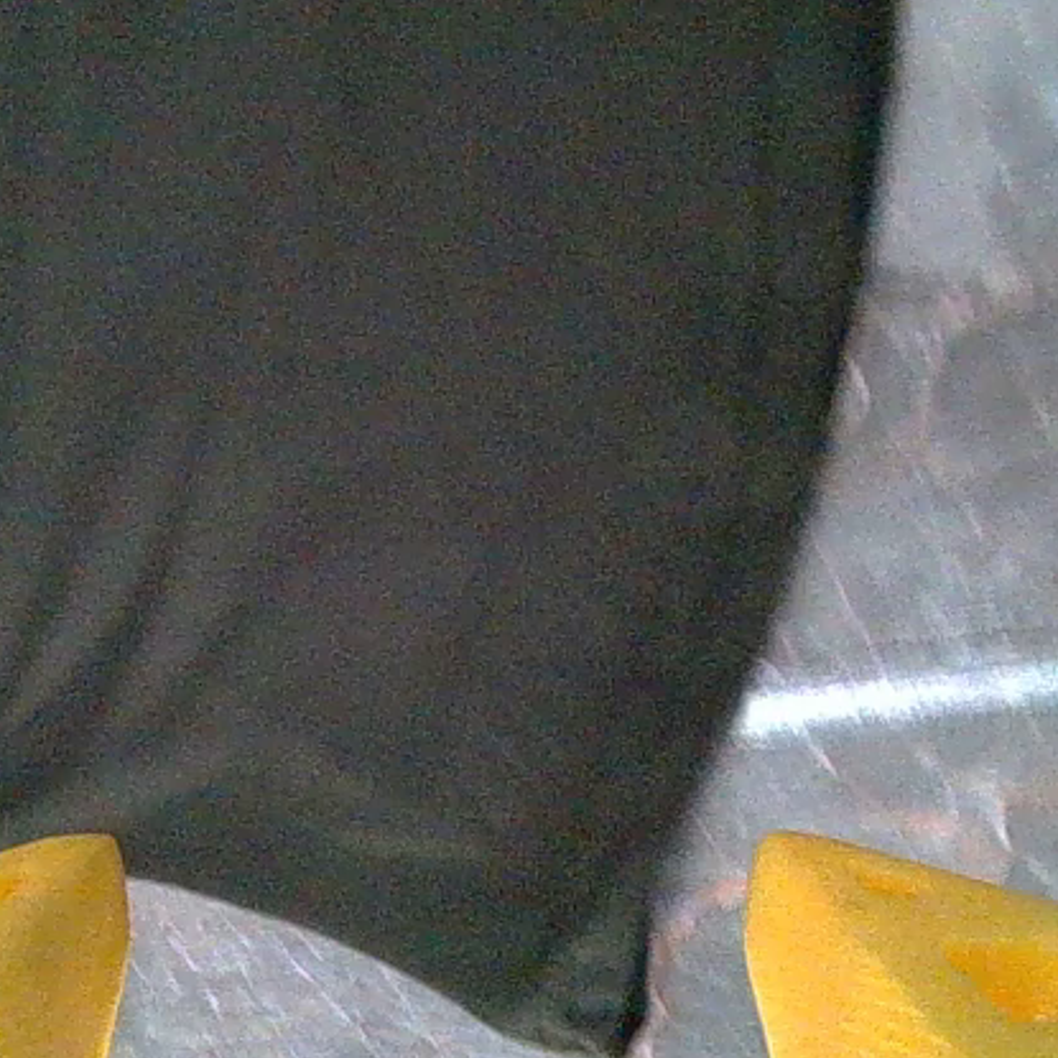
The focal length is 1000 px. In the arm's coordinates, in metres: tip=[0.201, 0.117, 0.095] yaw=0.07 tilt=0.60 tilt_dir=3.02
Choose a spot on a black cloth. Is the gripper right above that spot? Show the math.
Black cloth: pixel (327, 297)
Spot straight below the gripper: (717, 587)
Error right in the picture ≈ -0.075 m
Error up in the picture ≈ 0.038 m
Picture right, in the arm's axes = (cos(yaw), sin(yaw)) = (cos(0.07), sin(0.07)) = (0.998, 0.070)
Picture up, in the arm's axes = (-sin(yaw), cos(yaw)) = (-0.070, 0.998)
Move = error right · picture right + error up · picture up = -0.075 · (0.998, 0.070) + 0.038 · (-0.070, 0.998) = (-0.078, 0.033) m
Target = tip + move = (0.201, 0.117) + (-0.078, 0.033) = (0.123, 0.150) m
Distance to move = √((-0.078)² + 0.033²) = 0.085 m
Lined up (within 0.02 m)? 0.085 ≥ 0.02, so no
